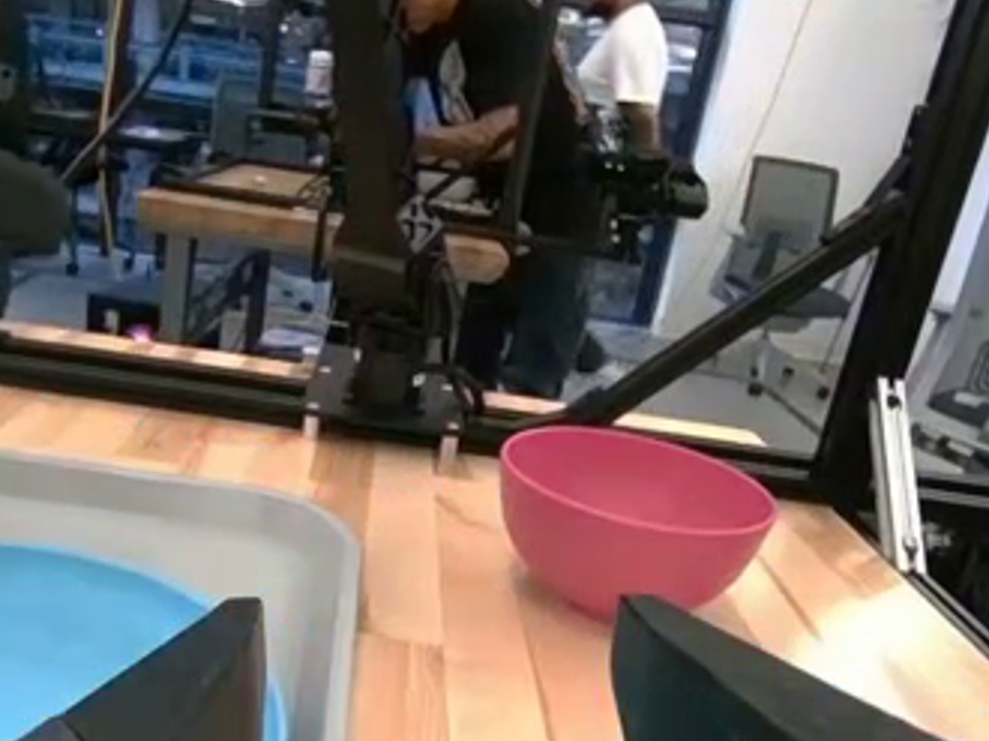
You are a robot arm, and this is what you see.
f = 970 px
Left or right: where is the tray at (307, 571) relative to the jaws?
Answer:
The lateral correction needed for the tray at (307, 571) is to the left.
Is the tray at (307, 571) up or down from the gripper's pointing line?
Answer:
In the gripper's frame, the vertical direction toward the tray at (307, 571) is down.
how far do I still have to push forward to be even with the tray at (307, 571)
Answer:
The forward offset of the tray at (307, 571) from the gripper's fingertips along the tool axis is 38.7 centimeters.
